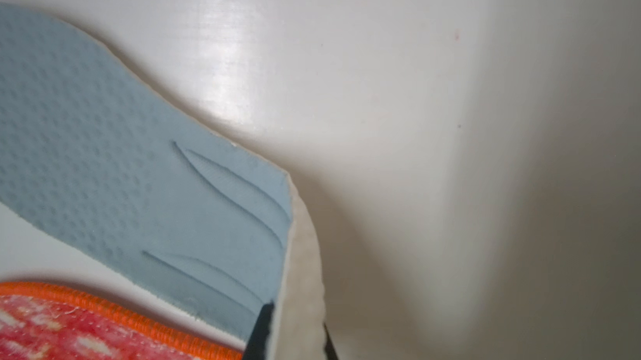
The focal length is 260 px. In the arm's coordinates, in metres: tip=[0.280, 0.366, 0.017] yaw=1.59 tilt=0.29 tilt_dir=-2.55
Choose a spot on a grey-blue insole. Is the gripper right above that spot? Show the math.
Grey-blue insole: pixel (69, 139)
Spot straight below the gripper: (291, 306)
Offset right in the image ≈ -0.088 m
Offset up in the image ≈ 0.060 m
Image right, in the arm's axes = (cos(yaw), sin(yaw)) = (cos(1.59), sin(1.59)) = (-0.019, 1.000)
Image up, in the arm's axes = (-sin(yaw), cos(yaw)) = (-1.000, -0.019)
Move = offset right * image right + offset up * image up = -0.088 * (-0.019, 1.000) + 0.060 * (-1.000, -0.019) = (-0.058, -0.089) m
New position = tip + move = (0.280, 0.366) + (-0.058, -0.089) = (0.222, 0.277) m
Length of the move = sqrt((-0.058)^2 + (-0.089)^2) = 0.106 m
Lined up (within 0.02 m)? 0.106 >= 0.02, so no
